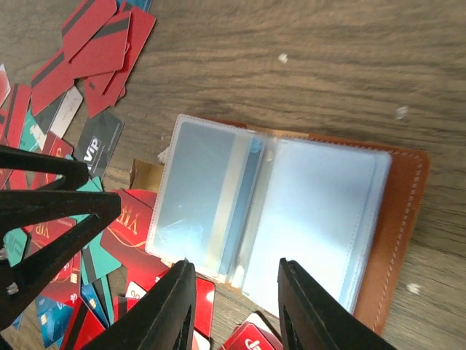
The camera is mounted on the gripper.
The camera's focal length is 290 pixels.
Is the horizontal gap from the red VIP card near (92, 14) to the right edge bigger than half the image width?
=> yes
If this photo were printed on thin paper and viewed from the front, which side would the red VIP card near (92, 14) be on, right or left?
=> left
If a perception system reported the black VIP card near (103, 129)'s side relative to the gripper in the camera view without error, which side would it report, right or left?
=> left
Where should a robot be, right or left of the black VIP card near (103, 129), to pull it away from the side edge of the picture it's nearest?
=> right
If someone said the camera shows the glossy red card near (100, 56) on the gripper's right, would you disagree or agree?
=> disagree
